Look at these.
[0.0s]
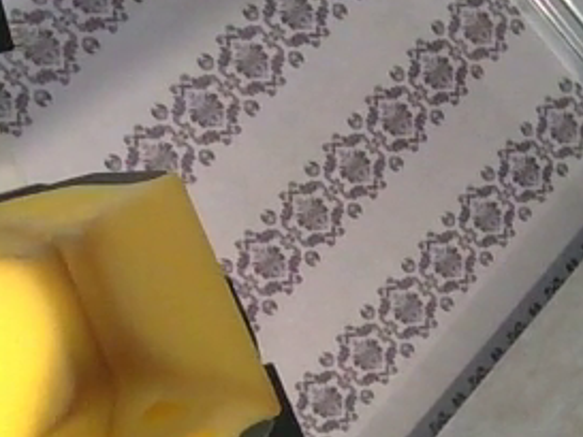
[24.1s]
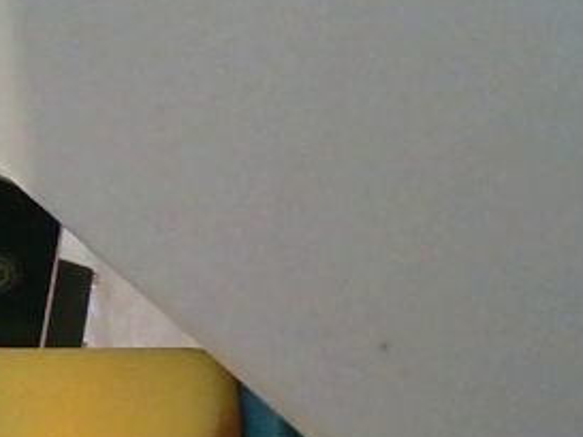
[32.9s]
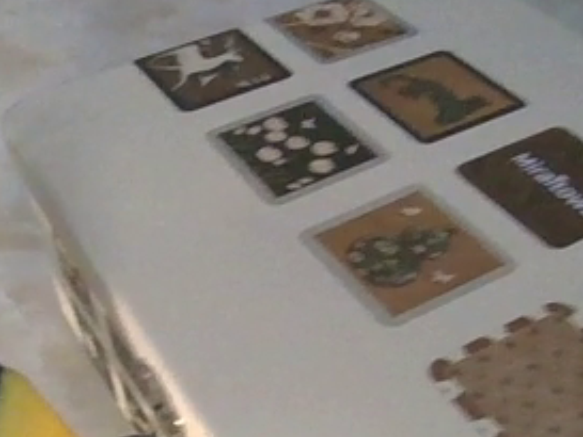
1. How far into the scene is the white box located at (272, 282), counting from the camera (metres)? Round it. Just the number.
0.20
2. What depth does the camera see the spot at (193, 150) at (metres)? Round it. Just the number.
0.24
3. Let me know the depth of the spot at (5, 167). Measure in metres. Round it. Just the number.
0.38
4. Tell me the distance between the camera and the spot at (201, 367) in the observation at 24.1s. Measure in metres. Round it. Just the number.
0.10
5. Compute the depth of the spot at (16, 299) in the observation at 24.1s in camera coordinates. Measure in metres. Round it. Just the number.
0.18
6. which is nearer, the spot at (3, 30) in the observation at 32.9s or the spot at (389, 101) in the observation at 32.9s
spot at (389, 101) in the observation at 32.9s
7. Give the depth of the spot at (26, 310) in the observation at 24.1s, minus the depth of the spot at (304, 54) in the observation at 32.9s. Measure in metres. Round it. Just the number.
-0.10
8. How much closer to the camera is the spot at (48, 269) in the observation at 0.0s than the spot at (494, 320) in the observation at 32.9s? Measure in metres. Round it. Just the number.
0.11
